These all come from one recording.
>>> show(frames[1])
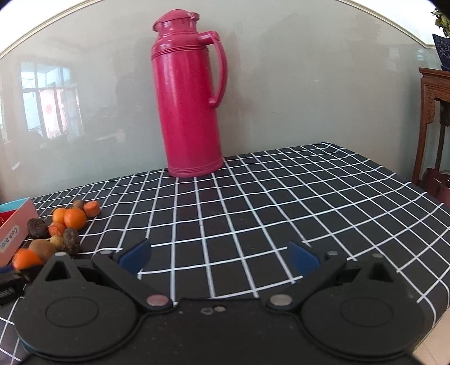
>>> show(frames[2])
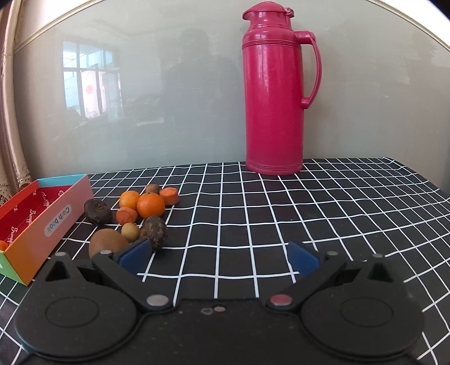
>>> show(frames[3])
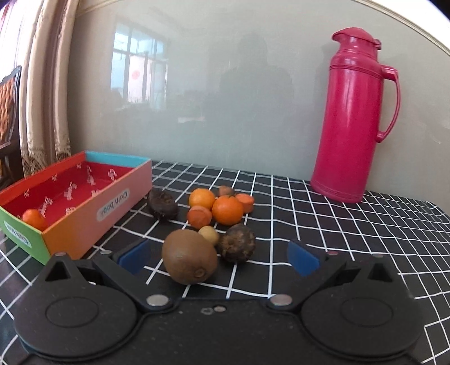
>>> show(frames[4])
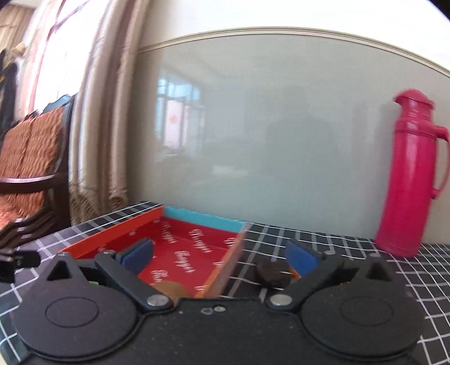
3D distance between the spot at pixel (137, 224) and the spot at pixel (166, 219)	3.0 inches.
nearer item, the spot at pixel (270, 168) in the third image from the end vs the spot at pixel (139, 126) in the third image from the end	The spot at pixel (270, 168) in the third image from the end.
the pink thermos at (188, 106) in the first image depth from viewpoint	15.6 inches.
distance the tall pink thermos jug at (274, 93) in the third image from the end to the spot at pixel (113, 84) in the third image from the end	16.3 inches.
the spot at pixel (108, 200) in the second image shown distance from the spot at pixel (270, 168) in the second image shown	13.2 inches.
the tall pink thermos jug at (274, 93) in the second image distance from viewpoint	14.4 inches.
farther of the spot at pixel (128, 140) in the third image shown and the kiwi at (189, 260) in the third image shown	The spot at pixel (128, 140) in the third image shown.
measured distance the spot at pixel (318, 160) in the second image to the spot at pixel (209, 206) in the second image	13.0 inches.
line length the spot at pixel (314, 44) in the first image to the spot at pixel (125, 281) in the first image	27.6 inches.
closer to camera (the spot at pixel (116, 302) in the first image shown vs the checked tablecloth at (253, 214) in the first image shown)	The spot at pixel (116, 302) in the first image shown.
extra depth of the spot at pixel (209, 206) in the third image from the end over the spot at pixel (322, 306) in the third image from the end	11.1 inches.
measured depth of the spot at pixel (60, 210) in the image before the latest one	10.3 inches.
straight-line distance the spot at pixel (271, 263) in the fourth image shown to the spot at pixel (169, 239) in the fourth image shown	7.8 inches.
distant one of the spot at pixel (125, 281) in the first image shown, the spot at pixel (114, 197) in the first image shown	The spot at pixel (114, 197) in the first image shown.
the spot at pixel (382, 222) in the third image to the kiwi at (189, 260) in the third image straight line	14.5 inches.
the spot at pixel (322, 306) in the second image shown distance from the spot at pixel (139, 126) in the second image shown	21.9 inches.
